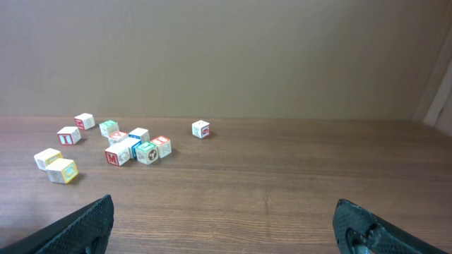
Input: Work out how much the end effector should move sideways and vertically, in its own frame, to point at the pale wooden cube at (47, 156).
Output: 31.8 cm to the left, 14.7 cm down
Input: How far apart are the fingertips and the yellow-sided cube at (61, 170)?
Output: approximately 38.8 cm
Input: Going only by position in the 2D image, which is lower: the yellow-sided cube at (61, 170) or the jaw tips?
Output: the jaw tips
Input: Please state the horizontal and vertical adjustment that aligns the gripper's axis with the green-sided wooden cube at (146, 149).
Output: 14.7 cm to the left, 14.6 cm down
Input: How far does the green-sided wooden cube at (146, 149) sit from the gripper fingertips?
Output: approximately 36.5 cm
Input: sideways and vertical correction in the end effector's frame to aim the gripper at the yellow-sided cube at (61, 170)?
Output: 26.9 cm to the left, 15.0 cm down
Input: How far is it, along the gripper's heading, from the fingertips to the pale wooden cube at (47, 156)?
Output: approximately 27.3 cm
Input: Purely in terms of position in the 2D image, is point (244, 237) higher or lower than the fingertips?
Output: lower
